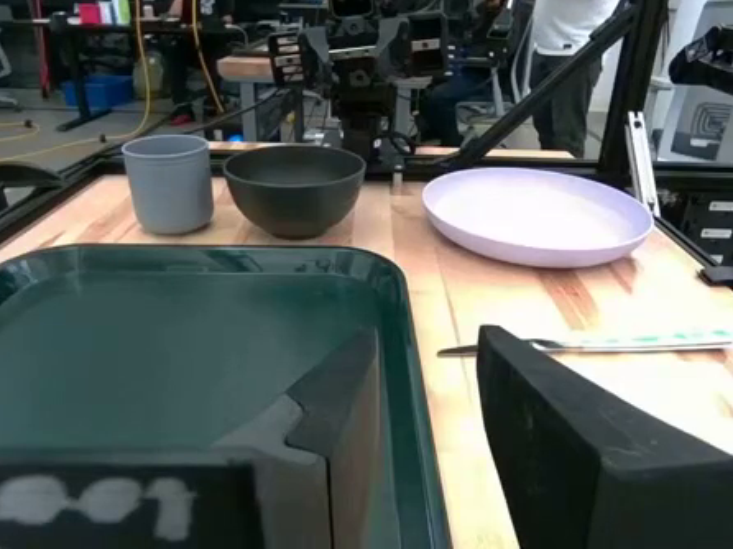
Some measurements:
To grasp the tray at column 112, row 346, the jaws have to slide left.
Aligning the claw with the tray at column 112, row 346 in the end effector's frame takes 8.4 inches to the left and 5.5 inches down.
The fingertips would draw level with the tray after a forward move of 9.8 inches.
